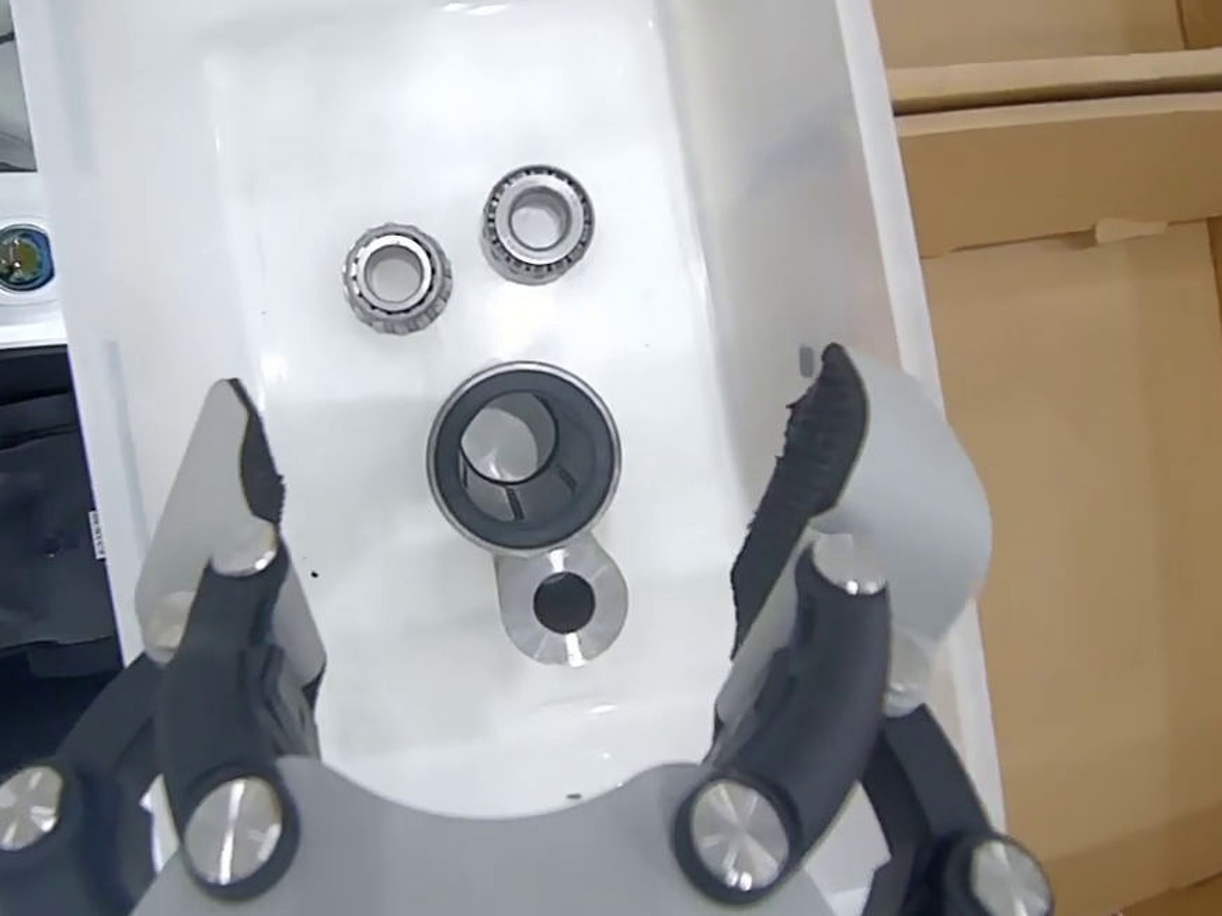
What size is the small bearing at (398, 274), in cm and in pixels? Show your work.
Actual size ≈ 3.7 cm
Edges: (398, 225), (398, 334)
Size in the image = 334 - 225 = 109 px
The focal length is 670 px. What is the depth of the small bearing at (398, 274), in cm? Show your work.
Distance from the camera = focal length · actual size / size in the image = 670 · 3.7 / 109 = 22.7 cm
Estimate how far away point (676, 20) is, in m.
0.243
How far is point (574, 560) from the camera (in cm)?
19.5
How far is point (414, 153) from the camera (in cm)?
24.3
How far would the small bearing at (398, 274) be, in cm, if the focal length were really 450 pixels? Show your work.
Distance from the camera = focal length · actual size / size in the image = 450 · 3.7 / 109 = 15.3 cm
